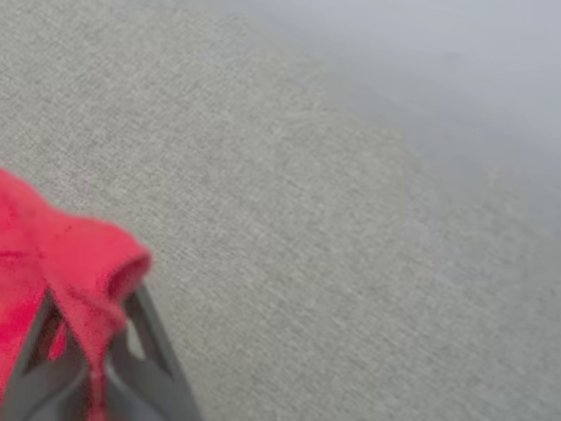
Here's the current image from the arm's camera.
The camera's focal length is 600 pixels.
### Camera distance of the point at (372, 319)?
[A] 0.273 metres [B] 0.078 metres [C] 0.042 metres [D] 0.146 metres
A

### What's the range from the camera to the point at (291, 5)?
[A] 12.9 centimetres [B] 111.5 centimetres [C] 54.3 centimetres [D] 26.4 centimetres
C

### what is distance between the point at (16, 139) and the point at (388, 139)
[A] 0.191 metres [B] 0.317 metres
A

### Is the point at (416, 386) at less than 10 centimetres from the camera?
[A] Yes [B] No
B

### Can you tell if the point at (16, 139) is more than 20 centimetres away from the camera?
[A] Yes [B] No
A

